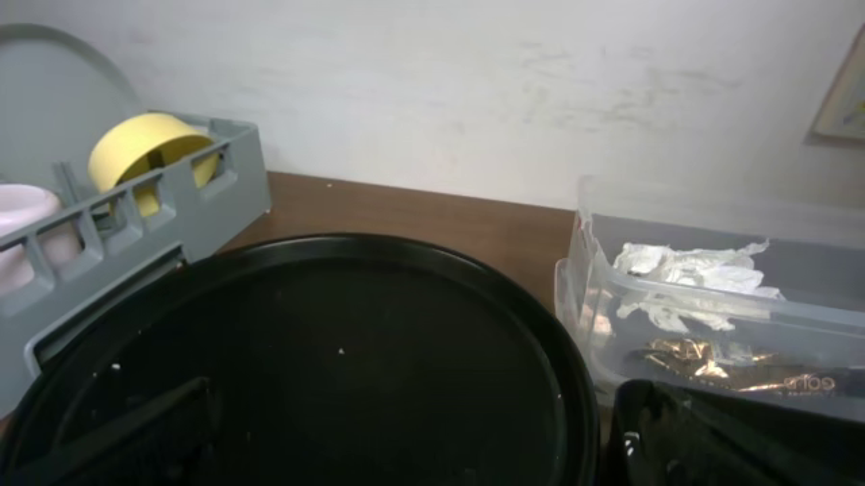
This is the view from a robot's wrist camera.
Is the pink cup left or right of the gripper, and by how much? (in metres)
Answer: left by 0.282
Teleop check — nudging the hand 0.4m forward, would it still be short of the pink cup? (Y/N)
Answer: N
